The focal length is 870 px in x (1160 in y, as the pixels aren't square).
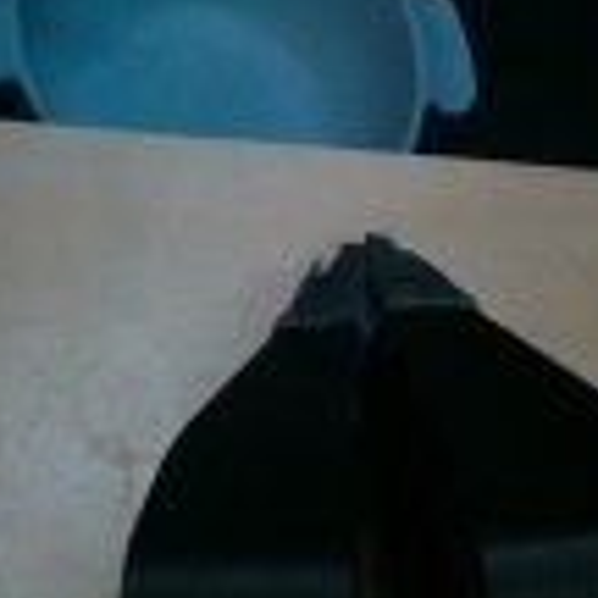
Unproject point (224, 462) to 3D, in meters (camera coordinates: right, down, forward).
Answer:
(-0.007, 0.012, 0.086)

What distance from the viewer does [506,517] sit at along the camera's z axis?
0.077 metres

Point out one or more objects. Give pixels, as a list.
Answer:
- blue-grey bowl [168,19]

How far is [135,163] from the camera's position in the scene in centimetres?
13.3

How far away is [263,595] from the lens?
73 mm

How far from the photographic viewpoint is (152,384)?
0.389 feet

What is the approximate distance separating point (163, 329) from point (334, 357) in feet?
0.095

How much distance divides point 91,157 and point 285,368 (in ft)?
0.154

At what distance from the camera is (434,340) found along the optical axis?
0.108 m

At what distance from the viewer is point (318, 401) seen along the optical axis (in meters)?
0.096

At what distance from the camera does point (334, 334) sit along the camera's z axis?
0.110 meters

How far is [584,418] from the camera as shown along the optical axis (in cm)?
8.9

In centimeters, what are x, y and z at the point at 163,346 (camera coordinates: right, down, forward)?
(-1.9, 0.5, 12.1)

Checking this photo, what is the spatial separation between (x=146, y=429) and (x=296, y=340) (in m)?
0.022
